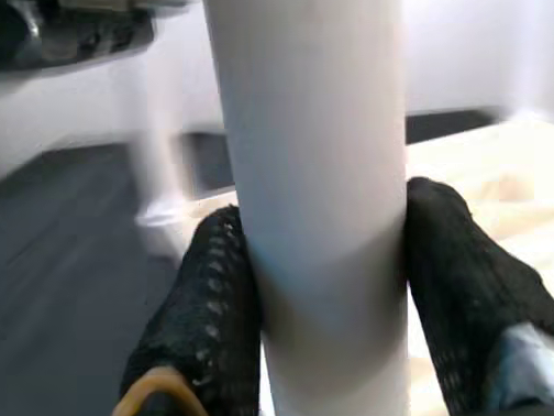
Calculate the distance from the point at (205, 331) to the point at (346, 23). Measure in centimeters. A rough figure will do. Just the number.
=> 5
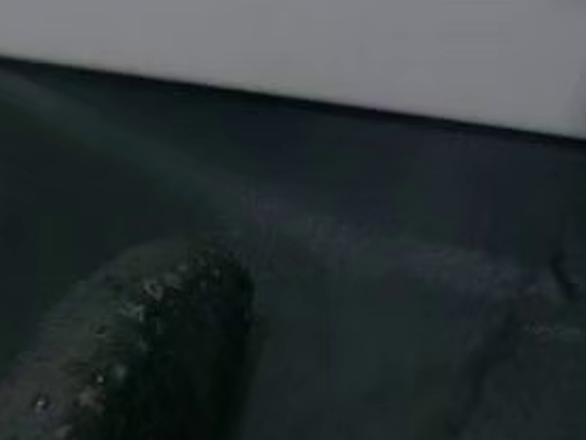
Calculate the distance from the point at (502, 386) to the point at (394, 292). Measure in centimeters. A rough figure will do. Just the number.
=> 2
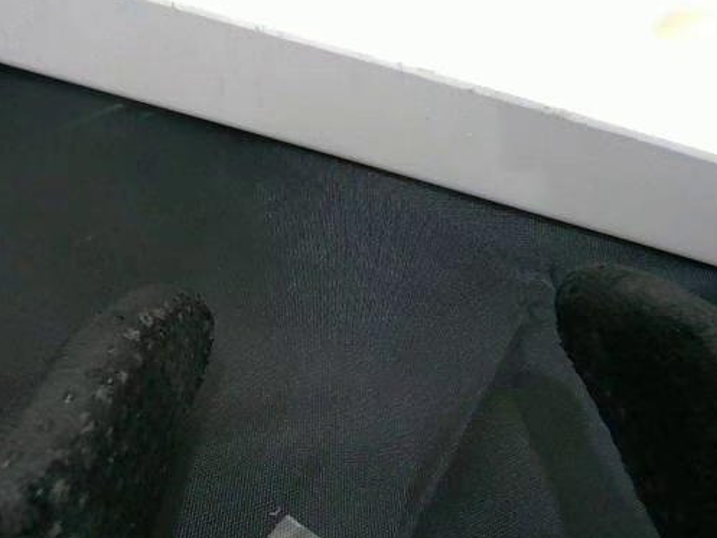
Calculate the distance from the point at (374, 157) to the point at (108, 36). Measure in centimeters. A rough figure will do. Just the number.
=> 7
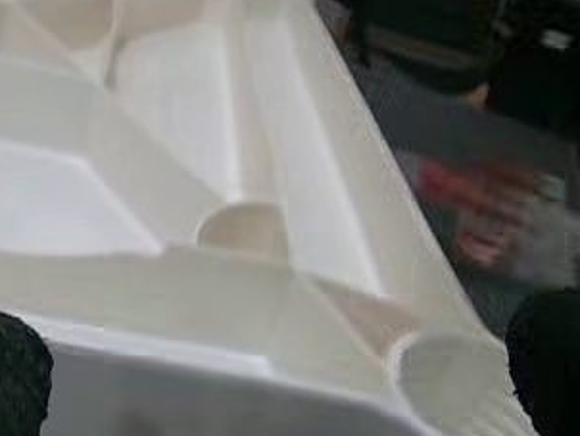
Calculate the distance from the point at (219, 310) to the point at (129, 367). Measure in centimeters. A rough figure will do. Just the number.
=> 4
